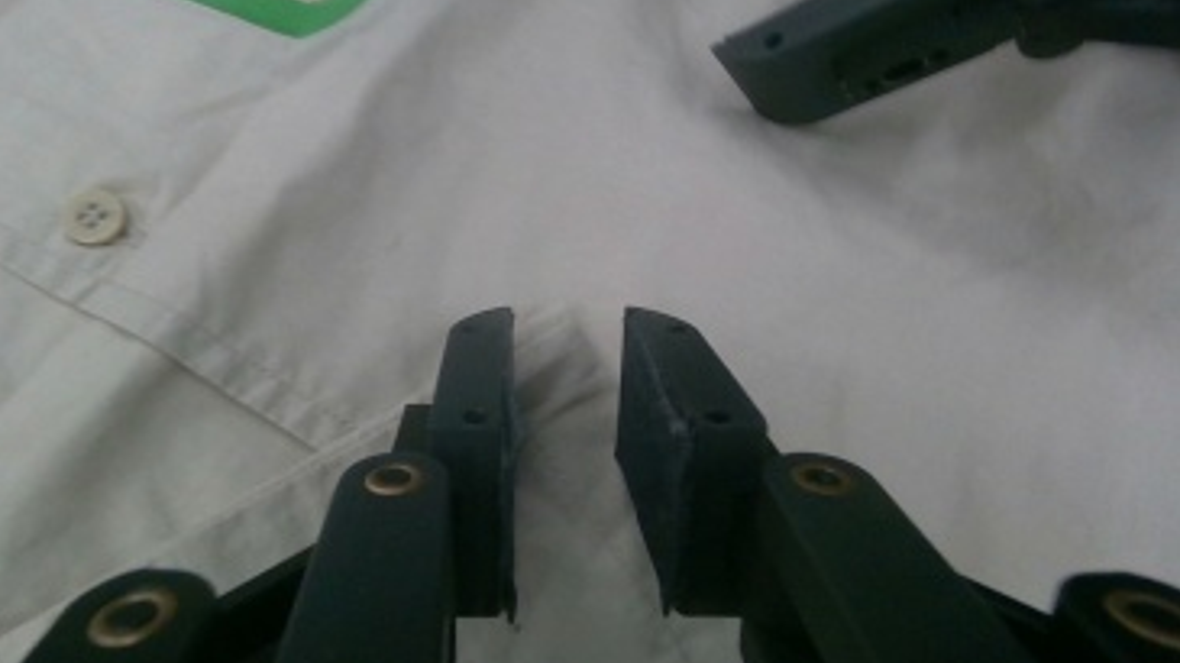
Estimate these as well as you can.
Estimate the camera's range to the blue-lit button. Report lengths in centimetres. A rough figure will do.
Not in the image.
Find a pale button. Give the pixel, then the depth in centimetres.
<95, 218>, 12 cm
